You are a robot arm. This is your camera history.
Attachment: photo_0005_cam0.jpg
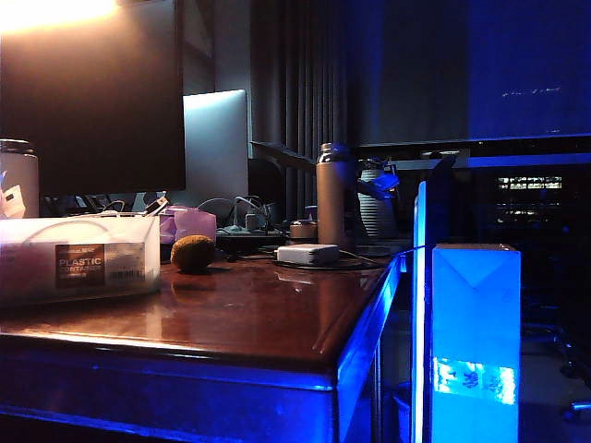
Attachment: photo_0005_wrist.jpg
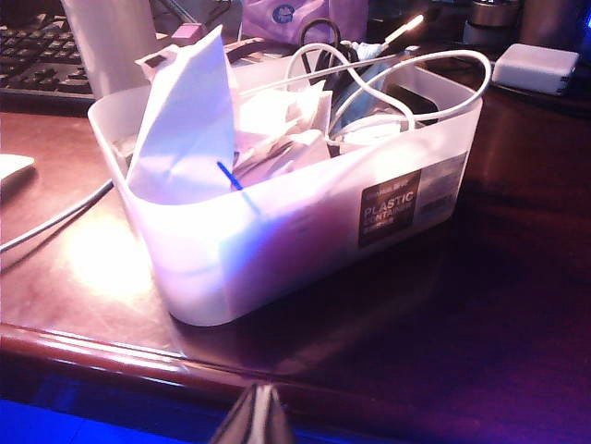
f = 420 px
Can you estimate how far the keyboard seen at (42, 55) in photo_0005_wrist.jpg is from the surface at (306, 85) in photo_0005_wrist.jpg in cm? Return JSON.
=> {"value_cm": 37.1}
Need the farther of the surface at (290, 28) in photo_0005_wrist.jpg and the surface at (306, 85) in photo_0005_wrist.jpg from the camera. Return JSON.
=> {"value": "surface at (290, 28) in photo_0005_wrist.jpg"}
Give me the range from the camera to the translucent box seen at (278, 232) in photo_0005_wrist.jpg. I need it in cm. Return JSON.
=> {"value_cm": 21.8}
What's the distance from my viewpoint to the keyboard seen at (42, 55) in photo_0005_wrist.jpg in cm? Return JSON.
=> {"value_cm": 50.1}
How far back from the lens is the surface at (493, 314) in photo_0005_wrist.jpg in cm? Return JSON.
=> {"value_cm": 24.1}
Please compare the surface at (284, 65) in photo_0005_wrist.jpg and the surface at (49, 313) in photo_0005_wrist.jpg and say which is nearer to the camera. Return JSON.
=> {"value": "surface at (49, 313) in photo_0005_wrist.jpg"}
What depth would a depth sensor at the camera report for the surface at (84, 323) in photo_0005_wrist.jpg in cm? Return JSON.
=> {"value_cm": 24.1}
